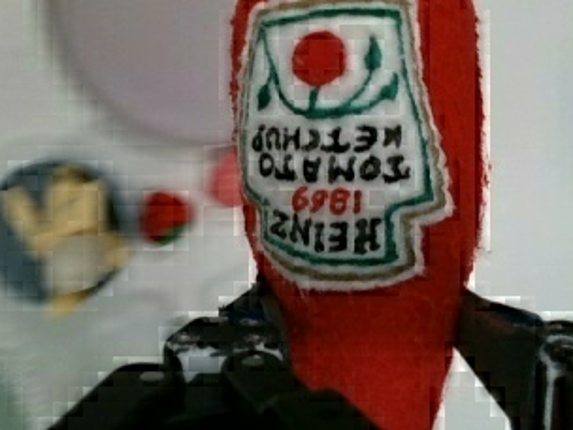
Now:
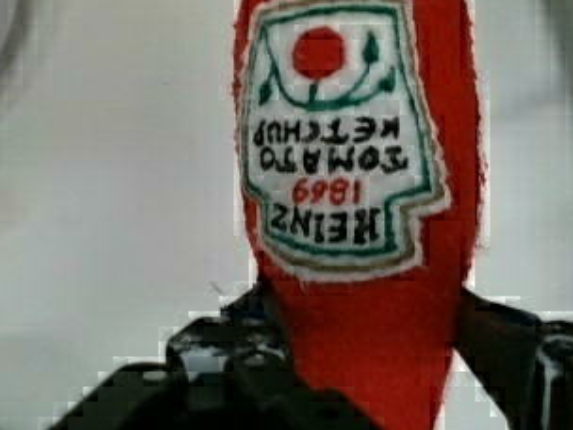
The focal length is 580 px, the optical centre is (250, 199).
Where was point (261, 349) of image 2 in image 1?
on the gripper
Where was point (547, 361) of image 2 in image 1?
on the gripper
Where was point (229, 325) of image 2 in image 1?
on the gripper
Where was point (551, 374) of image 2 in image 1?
on the gripper
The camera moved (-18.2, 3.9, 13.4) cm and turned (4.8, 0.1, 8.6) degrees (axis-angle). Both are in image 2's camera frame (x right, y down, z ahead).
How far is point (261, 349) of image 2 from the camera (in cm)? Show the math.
Match in image 1: it moves with the camera, so can't triangulate
Estimated depth: about 11.4 cm
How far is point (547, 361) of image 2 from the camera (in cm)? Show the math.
Match in image 1: it moves with the camera, so can't triangulate
Estimated depth: about 11.7 cm
